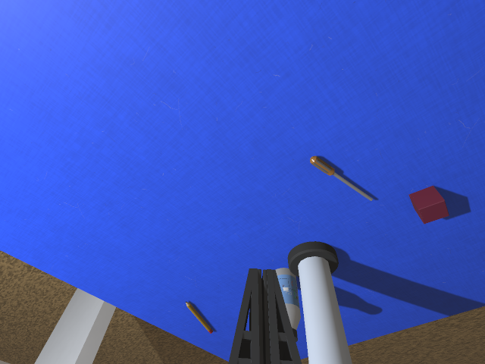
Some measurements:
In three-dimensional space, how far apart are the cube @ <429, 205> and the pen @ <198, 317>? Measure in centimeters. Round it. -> My estimate is 54 centimeters.
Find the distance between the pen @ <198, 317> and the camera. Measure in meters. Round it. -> Somewhere near 0.67 meters.
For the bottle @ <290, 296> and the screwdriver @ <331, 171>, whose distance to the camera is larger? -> It's the bottle.
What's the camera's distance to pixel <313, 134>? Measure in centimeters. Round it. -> It's roughly 37 centimeters from the lens.
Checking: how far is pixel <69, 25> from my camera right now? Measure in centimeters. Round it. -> 31 centimeters from the camera.
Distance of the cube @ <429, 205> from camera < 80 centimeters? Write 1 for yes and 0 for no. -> 1
